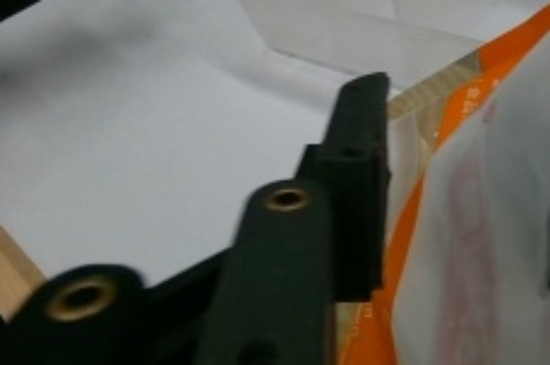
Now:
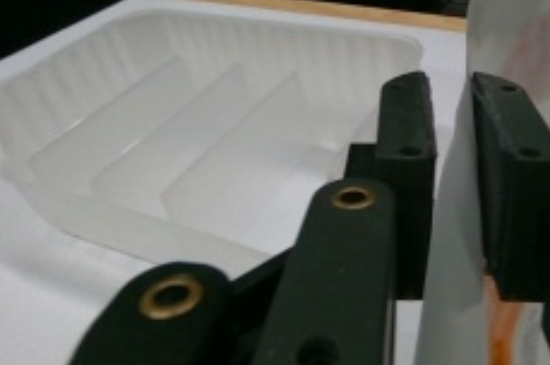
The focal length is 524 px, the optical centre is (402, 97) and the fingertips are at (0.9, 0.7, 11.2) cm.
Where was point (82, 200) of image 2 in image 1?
[307, 6]
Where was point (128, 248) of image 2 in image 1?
[343, 63]
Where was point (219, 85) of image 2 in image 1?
out of view
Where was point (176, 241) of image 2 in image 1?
[400, 45]
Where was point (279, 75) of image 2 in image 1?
out of view
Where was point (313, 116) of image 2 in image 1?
out of view
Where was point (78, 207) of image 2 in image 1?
[300, 16]
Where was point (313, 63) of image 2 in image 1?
out of view
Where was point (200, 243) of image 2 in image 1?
[427, 44]
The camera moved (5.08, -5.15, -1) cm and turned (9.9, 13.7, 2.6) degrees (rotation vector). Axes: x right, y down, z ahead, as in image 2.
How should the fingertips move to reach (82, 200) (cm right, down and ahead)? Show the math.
Same point in image 1: (307, 6)
Lens distortion: small
With the camera's turn undone = (307, 6) rotated by (-9.9, -13.7, -2.6) degrees = (169, 102)
Disparity in y = 102 - 200 = -98 px
Pixels from centre = 102 - 97 = 5 px
Depth = (focal length · move down - pixels from centre · move ahead) / disparity = (524 · (-5.15) - 5 · (-1)) / (-98) = (-2698.6 - (-5)) / (-98) = -2693.6 / (-98) = 27.5 cm
Right of the camera ≈ -16.9 cm
Down from the camera ≈ 5.5 cm
From the fingertips = (right, down, depth) - fingertips = (-16.9, 5.5, 27.5) - (0.9, 0.7, 11.2) = (-17.8, 4.8, 16.3) cm
Between the fingers? no
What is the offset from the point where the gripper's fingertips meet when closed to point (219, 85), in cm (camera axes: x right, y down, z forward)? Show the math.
Same point in image 1: out of view, so can't triangulate
Depth ≈ 34.3 cm
Right of the camera = (x - centre x) · depth / focal length = (219 - 402) · 34.3 / 524 = -12.0 cm
Down from the camera = (y - centre y) · depth / focal length = (85 - 97) · 34.3 / 524 = -0.8 cm
From the fingertips = (right, down, depth) - fingertips = (-12.0, -0.8, 34.3) - (0.9, 0.7, 11.2) = (-12.9, -1.5, 23.1) cm
Between the fingers? no
